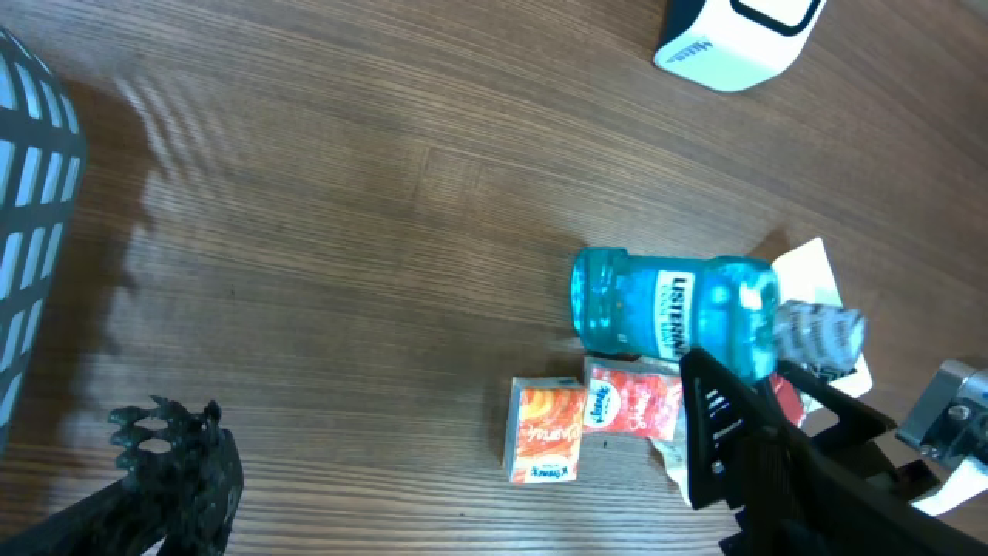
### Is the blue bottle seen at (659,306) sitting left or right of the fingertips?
right

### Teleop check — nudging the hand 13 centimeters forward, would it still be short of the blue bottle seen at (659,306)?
yep

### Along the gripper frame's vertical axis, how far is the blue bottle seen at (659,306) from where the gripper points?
7.2 centimeters down

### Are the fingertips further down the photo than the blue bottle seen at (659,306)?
yep

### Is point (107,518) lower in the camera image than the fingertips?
yep

